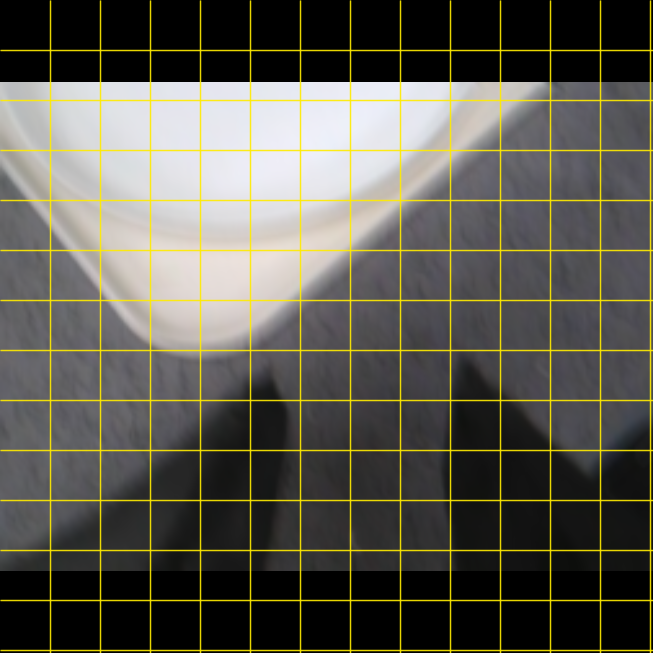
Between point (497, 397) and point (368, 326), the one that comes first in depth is point (497, 397).
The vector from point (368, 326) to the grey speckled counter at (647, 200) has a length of 4.1 inches.
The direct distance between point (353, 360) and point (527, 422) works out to 6.0 inches.
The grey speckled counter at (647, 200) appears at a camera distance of 10.2 inches.
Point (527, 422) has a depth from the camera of 4.1 inches.
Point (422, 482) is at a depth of 9.6 inches.
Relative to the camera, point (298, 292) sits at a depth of 10.1 inches.
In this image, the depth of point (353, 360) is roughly 10.1 inches.
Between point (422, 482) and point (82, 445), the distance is 4.4 inches.
